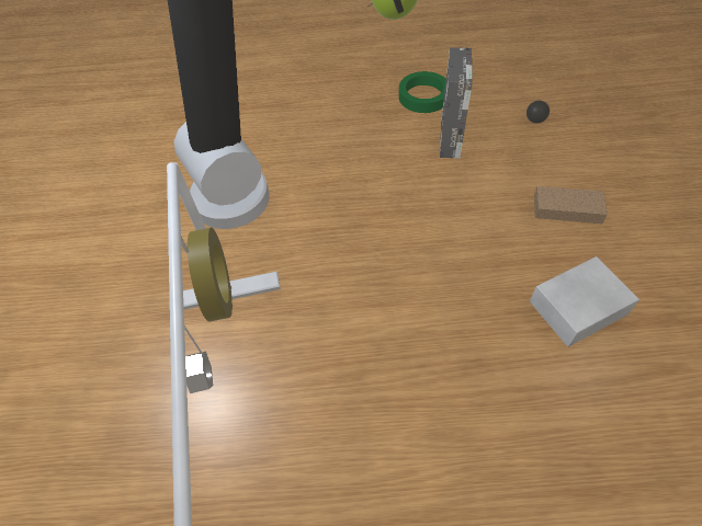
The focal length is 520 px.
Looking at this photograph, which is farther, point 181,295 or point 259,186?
point 259,186

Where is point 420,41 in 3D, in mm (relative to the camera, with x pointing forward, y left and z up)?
(1195, -160, 510)

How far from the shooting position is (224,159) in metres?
0.788

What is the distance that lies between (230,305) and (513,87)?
0.773 meters

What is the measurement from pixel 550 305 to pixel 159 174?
725 mm

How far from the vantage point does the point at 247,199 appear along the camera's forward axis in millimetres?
888

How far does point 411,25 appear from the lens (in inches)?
48.55

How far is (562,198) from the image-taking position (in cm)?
86.7

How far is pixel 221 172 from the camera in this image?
80.2 cm

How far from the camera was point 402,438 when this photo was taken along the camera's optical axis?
67.8 centimetres

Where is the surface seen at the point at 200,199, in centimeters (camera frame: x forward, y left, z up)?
(89.3, 25.9, 10.8)

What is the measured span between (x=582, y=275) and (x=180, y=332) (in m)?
0.571

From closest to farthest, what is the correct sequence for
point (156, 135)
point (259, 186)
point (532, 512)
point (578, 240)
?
point (532, 512), point (578, 240), point (259, 186), point (156, 135)

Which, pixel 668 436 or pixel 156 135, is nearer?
pixel 668 436

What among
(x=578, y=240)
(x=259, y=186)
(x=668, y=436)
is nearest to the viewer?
(x=668, y=436)

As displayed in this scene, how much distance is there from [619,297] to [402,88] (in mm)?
588

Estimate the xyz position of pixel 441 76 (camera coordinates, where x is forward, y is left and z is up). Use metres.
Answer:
(1.077, -0.187, 0.387)

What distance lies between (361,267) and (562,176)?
406 millimetres

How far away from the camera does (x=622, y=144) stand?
97.1cm

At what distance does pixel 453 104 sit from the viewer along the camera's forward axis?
2.864ft

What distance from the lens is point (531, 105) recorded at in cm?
99.1

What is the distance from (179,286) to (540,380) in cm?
49.6
